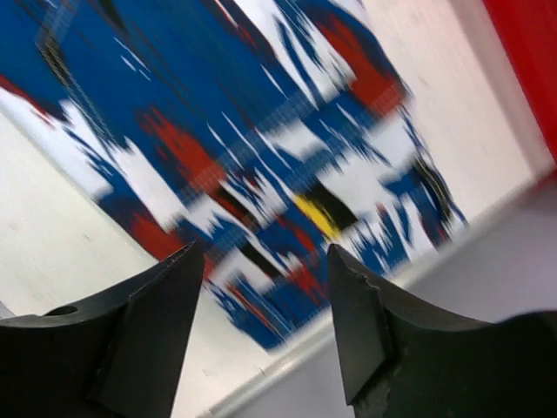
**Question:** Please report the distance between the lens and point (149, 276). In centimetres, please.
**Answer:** Estimated at 10.2 cm.

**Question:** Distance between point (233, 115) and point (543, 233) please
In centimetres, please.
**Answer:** About 26.0 cm apart.

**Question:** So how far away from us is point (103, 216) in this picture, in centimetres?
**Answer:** I'd say 25.3 cm.

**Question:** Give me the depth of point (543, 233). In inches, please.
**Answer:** Around 10.6 in.

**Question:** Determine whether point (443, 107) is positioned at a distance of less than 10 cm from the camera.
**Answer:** no

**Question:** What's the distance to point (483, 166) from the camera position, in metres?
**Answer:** The depth is 0.281 m.

